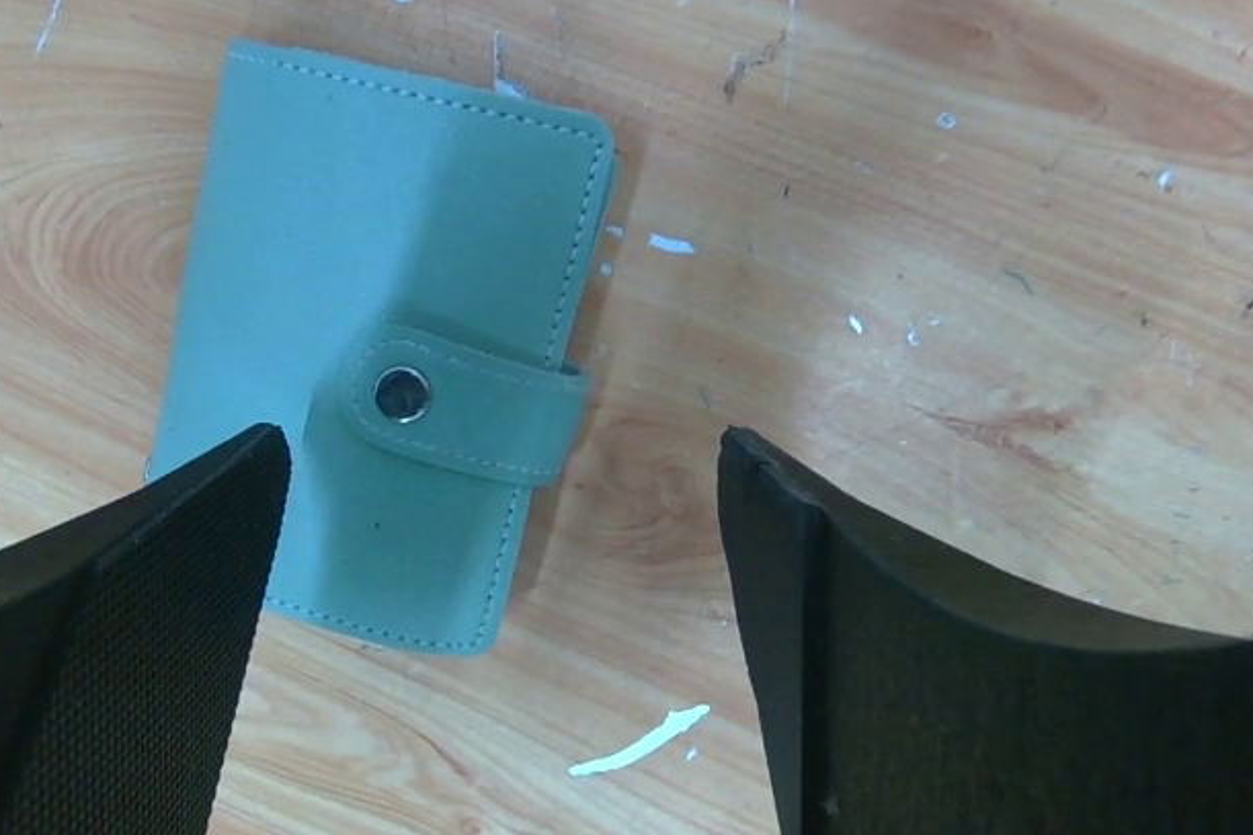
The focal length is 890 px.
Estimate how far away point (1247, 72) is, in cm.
15.3
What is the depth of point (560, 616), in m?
0.185
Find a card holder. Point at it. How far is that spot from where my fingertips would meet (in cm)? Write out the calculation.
Where the fingertips would meet: pixel (502, 453), depth ≈ 14.9 cm
Card holder: pixel (402, 189), depth ≈ 15.7 cm
Ahead = object depth − fingertip depth = 15.7 − 14.9 = 0.8 cm
Right of the fingertips ≈ -1.8 cm
Down from the fingertips ≈ -4.6 cm
Straight-line distance = √(ahead² + right² + down²) = √(0.8² + (-1.8)² + (-4.6)²) = 5.0 cm
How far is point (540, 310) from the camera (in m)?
0.159
